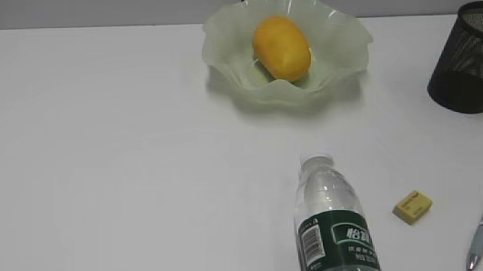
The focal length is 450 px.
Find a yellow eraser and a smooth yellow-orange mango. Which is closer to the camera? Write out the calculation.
Yellow eraser: pixel (415, 205), depth ≈ 43.9 cm
Smooth yellow-orange mango: pixel (282, 48), depth ≈ 55.4 cm
Comparison: 43.9 < 55.4
Closer: yellow eraser
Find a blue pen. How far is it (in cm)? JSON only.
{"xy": [479, 241], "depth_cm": 41.3}
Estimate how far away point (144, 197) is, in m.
0.463
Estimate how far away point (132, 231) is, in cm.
43.5
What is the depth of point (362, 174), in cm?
48.2
